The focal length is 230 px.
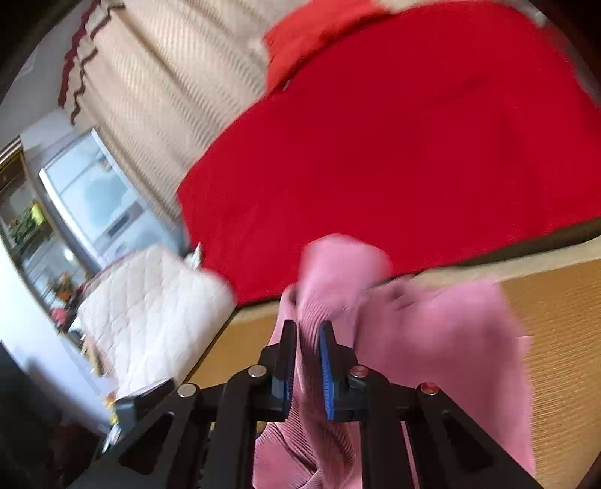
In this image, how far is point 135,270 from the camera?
73.4cm

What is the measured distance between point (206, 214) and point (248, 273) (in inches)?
10.68

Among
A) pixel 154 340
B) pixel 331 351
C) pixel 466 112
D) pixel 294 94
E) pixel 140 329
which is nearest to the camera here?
pixel 331 351

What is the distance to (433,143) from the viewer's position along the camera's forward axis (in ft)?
0.862

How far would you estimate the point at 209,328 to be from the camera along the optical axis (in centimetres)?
55.0

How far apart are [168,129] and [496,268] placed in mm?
1219

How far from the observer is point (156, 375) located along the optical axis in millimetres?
425

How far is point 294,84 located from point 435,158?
335 millimetres

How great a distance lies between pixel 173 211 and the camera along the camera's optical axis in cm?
117.2

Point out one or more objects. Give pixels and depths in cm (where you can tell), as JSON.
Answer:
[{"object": "mat", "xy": [555, 301]}, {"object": "white quilted pillow", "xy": [150, 308], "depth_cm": 66.0}, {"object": "large red cushion", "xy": [394, 131], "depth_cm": 29.7}, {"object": "pink garment", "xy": [431, 331]}, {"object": "cream curtain", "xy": [162, 94], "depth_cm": 66.6}]

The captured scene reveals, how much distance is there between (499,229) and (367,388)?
298 mm

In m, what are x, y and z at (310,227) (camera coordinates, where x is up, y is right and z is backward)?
(0.067, 0.011, -0.432)

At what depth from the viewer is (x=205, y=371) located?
456mm

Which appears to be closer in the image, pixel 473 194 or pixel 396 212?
pixel 473 194

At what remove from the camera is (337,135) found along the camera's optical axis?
0.361m

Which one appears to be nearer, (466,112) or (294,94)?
(466,112)

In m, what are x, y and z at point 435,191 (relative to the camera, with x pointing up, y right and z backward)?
(0.102, 0.186, -0.279)

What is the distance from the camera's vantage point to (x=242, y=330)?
50.6 centimetres
